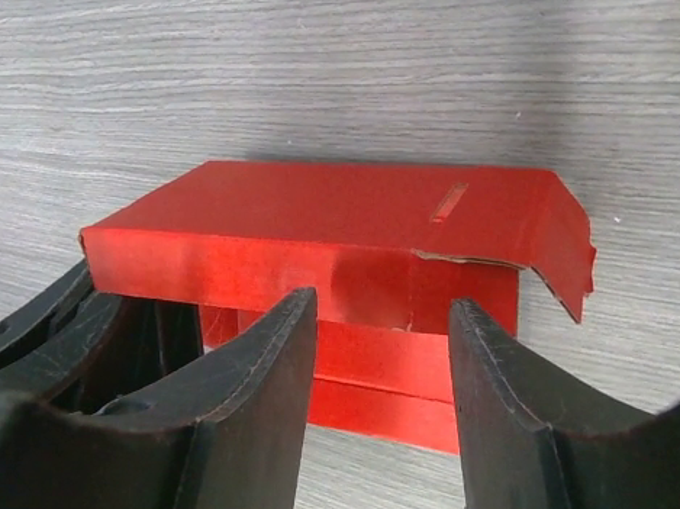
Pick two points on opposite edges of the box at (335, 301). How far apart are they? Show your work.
Physical size ≈ 10.8 cm
Edge pixels: (332, 425), (339, 164)
Size in the image = √((339 - 332)² + (425 - 164)²) = 261 px
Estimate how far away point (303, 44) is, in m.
0.246
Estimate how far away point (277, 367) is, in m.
0.101
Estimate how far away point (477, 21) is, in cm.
21.2
